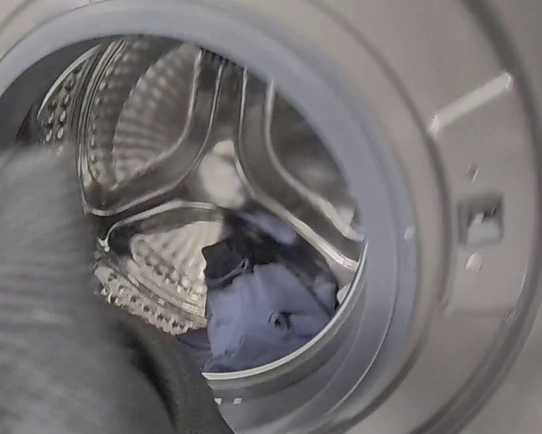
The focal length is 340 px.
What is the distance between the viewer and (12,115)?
0.18 metres

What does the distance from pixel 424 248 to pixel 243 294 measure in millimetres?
312

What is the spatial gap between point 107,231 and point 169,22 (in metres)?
0.47

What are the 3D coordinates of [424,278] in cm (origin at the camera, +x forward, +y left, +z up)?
(16.5, -7.5, -2.7)

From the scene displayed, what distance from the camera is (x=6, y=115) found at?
175 millimetres

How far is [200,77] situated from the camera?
0.42 m

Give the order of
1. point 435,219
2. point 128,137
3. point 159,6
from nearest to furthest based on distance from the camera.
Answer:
1. point 159,6
2. point 435,219
3. point 128,137

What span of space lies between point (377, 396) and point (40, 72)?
278mm

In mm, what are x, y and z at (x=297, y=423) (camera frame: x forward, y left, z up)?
(206, -26, -132)

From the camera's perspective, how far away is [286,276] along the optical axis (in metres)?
0.45

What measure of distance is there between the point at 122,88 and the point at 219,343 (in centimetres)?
38.7

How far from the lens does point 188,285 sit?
21.32 inches

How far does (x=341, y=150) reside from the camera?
0.15 meters

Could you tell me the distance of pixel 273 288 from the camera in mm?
431

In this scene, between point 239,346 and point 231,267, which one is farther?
point 231,267

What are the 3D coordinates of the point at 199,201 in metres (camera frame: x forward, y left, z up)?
(0.478, 0.101, 0.024)

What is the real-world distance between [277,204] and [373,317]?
0.30m

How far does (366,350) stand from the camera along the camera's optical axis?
0.596 ft

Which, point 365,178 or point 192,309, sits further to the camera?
point 192,309

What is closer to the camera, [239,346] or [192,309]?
[239,346]

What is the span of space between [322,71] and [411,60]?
38 mm

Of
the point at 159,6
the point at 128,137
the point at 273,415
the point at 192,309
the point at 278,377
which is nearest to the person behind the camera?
the point at 159,6

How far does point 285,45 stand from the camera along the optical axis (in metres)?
0.14
